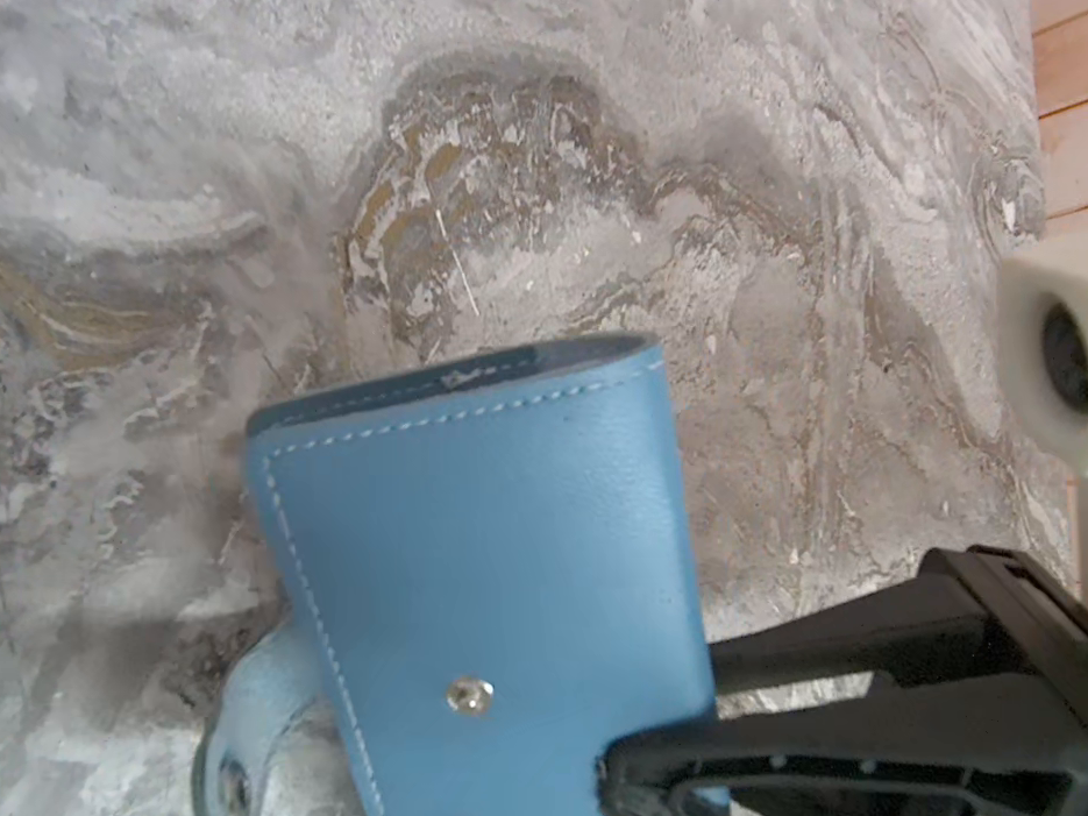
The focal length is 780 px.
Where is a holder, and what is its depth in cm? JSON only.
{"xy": [489, 638], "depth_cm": 13.9}
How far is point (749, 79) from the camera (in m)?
0.291
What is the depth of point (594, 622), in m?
0.139
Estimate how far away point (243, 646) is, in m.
0.163
